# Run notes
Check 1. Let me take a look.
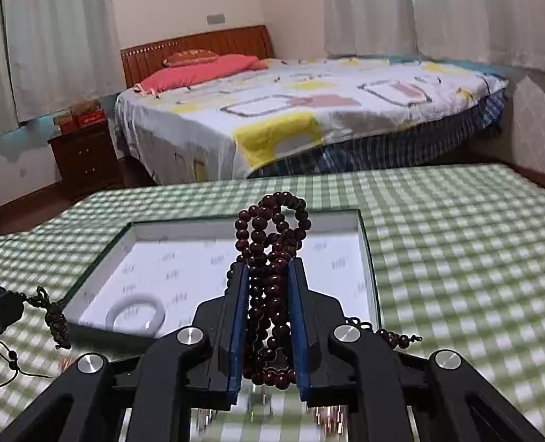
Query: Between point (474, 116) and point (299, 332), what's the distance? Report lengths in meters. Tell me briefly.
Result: Around 1.428 m, point to point.
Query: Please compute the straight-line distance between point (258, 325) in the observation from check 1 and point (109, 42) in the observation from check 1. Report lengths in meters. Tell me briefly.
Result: ~2.630 m
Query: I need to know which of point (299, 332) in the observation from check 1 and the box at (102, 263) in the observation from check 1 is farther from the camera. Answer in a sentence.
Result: The box at (102, 263) in the observation from check 1 is further.
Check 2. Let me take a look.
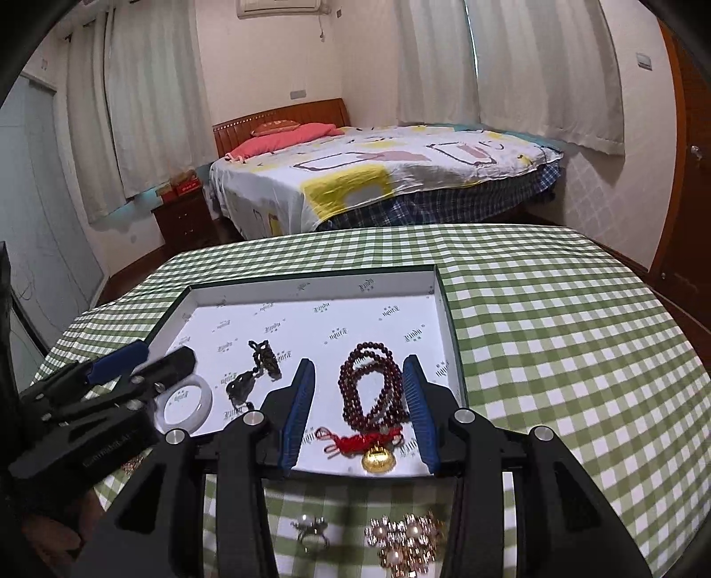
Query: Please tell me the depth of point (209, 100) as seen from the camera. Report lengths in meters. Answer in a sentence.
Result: It's roughly 1.681 m from the lens.
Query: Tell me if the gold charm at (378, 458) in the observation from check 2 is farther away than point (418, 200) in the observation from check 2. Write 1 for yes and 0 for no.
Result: 0
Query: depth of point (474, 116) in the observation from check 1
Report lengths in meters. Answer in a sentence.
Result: It's 1.142 m away.
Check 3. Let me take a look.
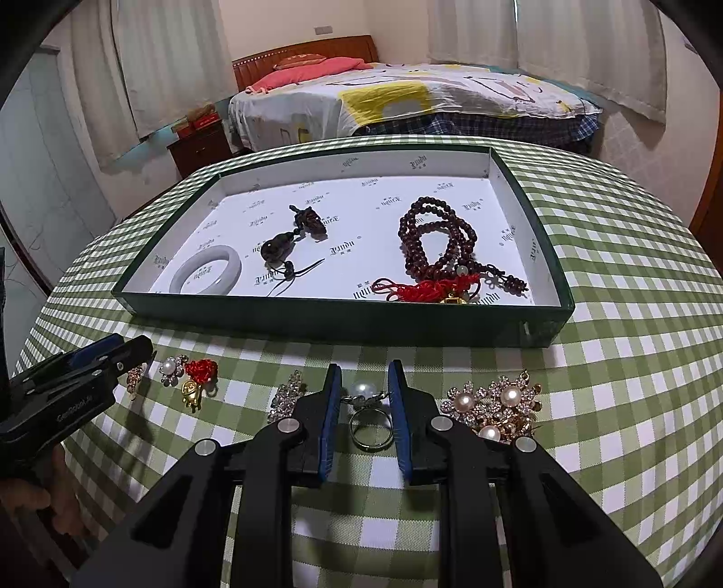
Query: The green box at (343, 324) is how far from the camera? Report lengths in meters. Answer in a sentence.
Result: It's 0.134 m away.
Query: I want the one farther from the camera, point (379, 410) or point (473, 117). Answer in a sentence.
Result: Point (473, 117) is the farther one.
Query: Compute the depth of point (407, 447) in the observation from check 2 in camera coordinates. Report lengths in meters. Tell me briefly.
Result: About 0.166 m from the camera.
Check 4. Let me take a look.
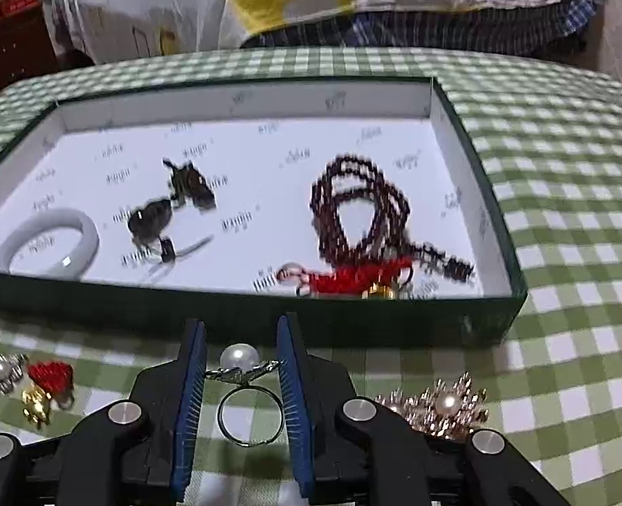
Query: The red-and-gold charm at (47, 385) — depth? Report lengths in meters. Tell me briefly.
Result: 0.152 m or so.
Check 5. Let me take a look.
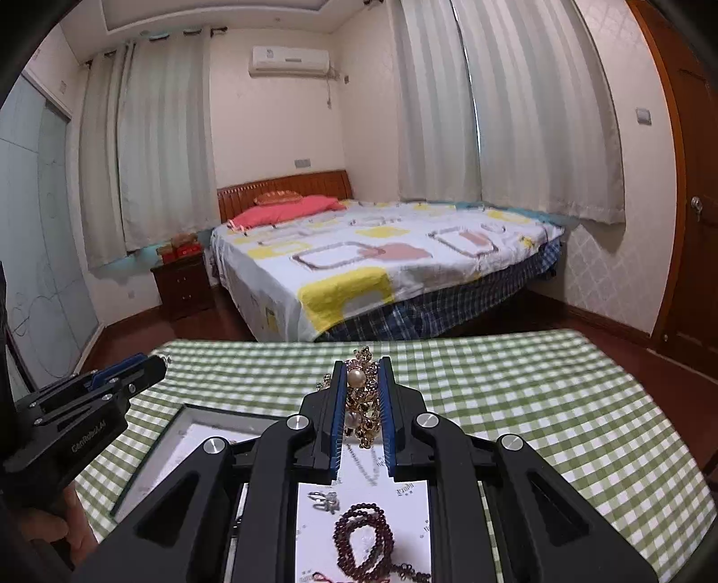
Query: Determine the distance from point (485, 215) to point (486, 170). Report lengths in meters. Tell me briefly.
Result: 0.394 m
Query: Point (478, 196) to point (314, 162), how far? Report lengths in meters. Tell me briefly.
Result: About 1.773 m apart.
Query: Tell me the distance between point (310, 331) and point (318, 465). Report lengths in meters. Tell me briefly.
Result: 0.476 m
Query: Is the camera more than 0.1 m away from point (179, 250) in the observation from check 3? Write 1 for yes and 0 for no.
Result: 1
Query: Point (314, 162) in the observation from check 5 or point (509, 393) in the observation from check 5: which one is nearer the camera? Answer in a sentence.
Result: Point (509, 393) in the observation from check 5 is the nearer one.
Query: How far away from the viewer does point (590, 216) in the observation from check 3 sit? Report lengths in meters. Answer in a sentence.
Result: Point (590, 216) in the observation from check 3 sits about 0.200 m away.
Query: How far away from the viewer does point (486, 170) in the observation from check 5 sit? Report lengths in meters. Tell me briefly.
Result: 1.460 m or so.
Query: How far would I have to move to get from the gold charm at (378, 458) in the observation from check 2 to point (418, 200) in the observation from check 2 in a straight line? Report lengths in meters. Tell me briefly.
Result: Close to 0.636 m.
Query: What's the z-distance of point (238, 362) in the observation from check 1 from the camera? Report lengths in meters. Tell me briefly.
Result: Estimated at 0.075 m.
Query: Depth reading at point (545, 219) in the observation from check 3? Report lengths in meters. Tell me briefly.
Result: 0.200 m or so.
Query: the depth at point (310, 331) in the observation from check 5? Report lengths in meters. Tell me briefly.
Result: Approximately 0.532 m.
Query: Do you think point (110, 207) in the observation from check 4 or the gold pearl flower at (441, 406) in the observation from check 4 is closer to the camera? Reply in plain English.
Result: The gold pearl flower at (441, 406) in the observation from check 4.
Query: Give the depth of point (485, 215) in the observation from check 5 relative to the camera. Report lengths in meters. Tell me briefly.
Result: Maybe 1.336 m.
